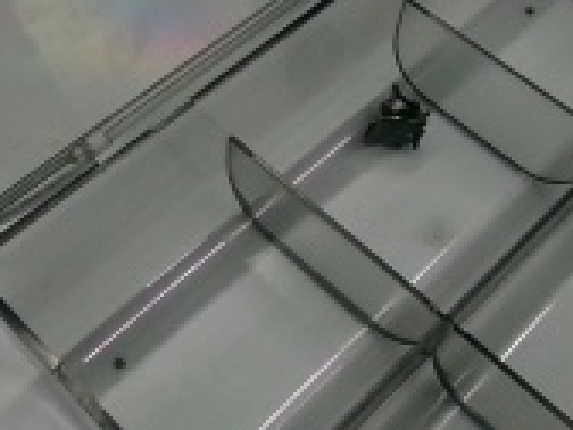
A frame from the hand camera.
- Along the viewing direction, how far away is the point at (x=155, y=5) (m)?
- 0.21 metres.
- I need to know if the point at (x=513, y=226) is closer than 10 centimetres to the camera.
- No.
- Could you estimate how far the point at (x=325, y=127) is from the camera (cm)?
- 20 centimetres.
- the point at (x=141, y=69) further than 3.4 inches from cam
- Yes.
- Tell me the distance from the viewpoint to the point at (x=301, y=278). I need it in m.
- 0.17 metres.
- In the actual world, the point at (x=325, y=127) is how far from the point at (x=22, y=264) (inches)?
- 3 inches.
